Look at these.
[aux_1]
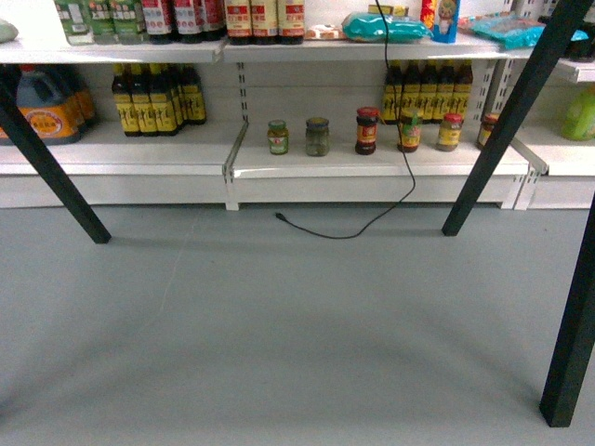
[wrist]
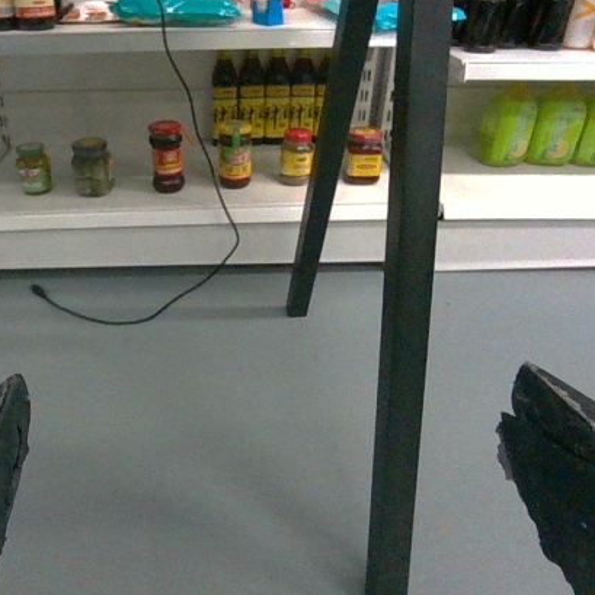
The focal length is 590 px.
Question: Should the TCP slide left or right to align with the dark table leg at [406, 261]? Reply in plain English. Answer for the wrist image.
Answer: The dark table leg at [406, 261]? right.

